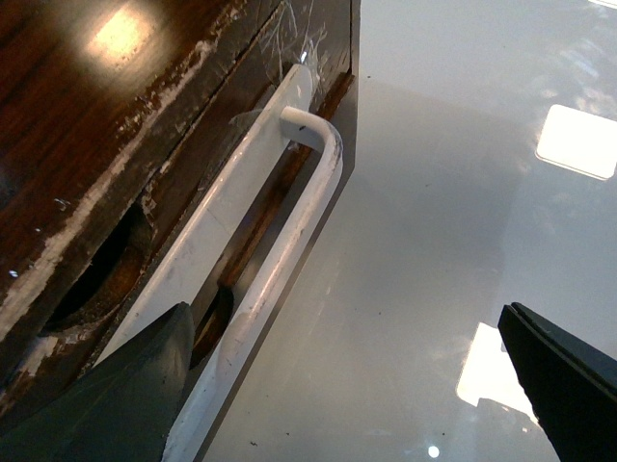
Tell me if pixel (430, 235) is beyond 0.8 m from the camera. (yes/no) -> no
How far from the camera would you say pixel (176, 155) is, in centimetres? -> The camera is 11.6 cm from pixel (176, 155).
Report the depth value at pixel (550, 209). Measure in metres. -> Somewhere near 0.317 m.
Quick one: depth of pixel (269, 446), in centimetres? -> Estimated at 26.4 cm.
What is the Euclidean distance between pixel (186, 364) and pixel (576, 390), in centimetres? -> Around 8.6 cm, point to point.
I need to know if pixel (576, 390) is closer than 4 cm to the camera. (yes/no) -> no
